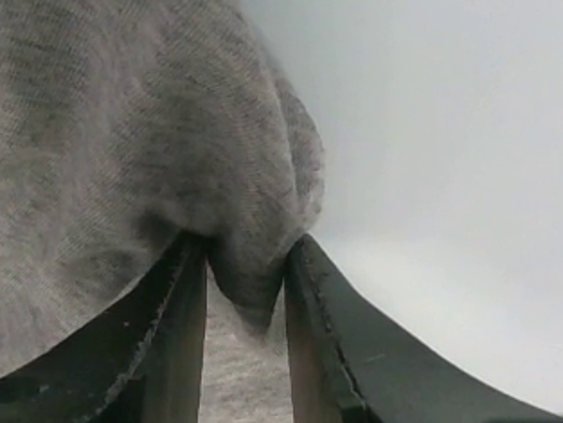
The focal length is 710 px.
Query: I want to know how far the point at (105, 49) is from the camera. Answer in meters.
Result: About 0.121 m from the camera.
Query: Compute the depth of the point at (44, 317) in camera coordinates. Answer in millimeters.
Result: It's roughly 155 mm from the lens.
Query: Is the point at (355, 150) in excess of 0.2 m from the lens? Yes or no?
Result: no
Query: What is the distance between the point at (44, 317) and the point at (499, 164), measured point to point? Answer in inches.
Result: 4.1 in
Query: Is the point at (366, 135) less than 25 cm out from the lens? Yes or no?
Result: yes
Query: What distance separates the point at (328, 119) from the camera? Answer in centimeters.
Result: Roughly 13.6 cm.
